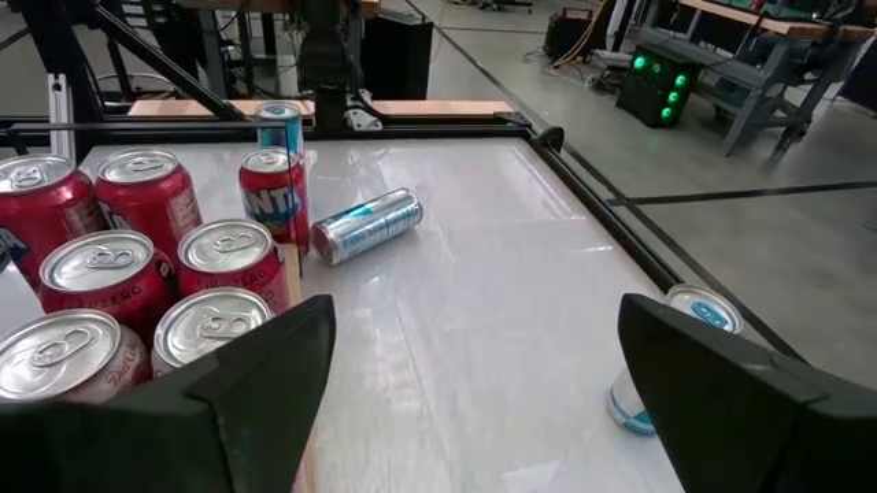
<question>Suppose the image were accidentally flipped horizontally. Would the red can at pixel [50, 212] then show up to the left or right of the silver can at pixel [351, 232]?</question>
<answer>right</answer>
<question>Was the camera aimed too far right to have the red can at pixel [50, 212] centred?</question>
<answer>yes</answer>
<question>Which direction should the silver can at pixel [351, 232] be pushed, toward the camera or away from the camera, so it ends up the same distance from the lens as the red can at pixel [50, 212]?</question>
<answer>toward the camera</answer>
